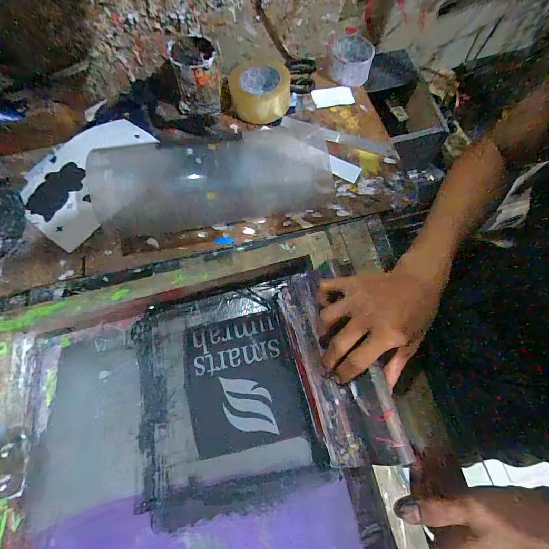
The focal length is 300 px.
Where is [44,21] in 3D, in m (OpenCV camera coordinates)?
(-0.370, -0.407, 0.484)

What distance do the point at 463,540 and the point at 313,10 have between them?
2.666 ft

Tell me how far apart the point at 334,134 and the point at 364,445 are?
51.1cm

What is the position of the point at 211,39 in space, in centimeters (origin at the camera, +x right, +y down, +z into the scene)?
(-11.9, -44.2, 56.8)

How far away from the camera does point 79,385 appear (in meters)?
0.408

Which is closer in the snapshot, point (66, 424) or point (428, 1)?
point (66, 424)

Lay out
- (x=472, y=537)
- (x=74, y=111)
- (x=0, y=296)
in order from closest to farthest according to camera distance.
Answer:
1. (x=472, y=537)
2. (x=0, y=296)
3. (x=74, y=111)

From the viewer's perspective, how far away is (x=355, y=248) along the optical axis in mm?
481

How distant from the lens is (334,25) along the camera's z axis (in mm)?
602

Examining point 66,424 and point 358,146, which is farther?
point 358,146

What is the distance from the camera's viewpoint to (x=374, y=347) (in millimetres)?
292

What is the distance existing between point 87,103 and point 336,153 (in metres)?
0.499

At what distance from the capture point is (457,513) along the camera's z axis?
10.94 inches

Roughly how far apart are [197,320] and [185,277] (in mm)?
68

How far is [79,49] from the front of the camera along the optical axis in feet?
1.742

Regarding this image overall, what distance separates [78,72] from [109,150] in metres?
0.219

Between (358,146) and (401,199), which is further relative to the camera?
(358,146)

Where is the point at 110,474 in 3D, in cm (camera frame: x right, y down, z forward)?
(-19.6, 24.1, 36.1)

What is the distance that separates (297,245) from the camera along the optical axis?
16.32 inches

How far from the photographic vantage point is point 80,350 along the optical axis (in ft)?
1.385

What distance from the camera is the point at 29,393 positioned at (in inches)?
15.41

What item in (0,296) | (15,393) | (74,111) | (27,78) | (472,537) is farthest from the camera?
(74,111)

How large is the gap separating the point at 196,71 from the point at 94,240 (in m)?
0.344
